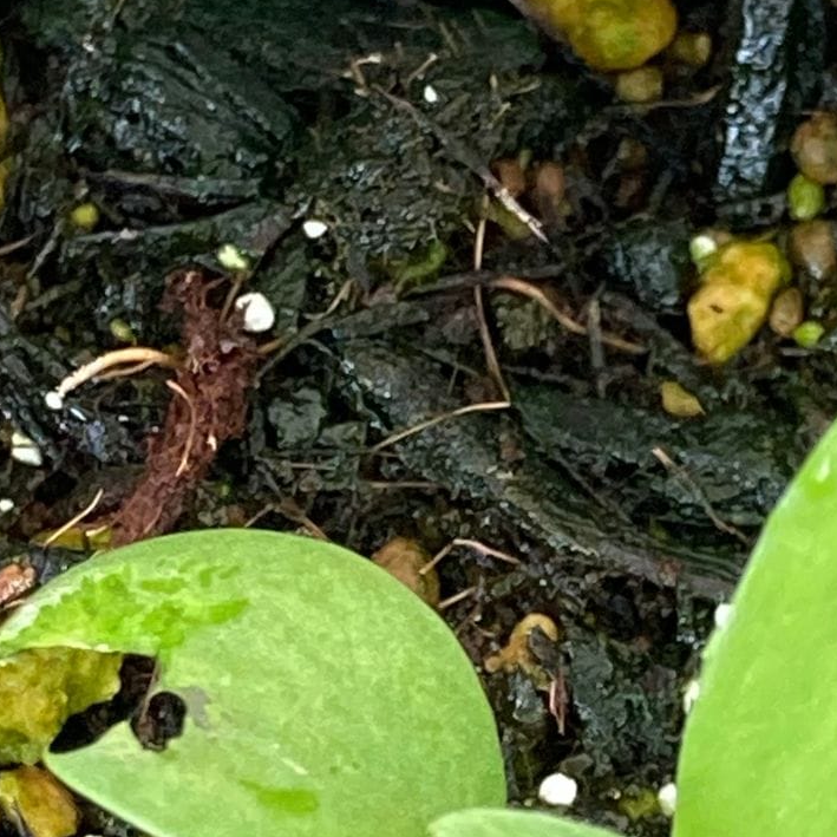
From where this photo was taken, how far away is the reddish root piece?
Options: 15 cm | 8 cm
Answer:
15 cm
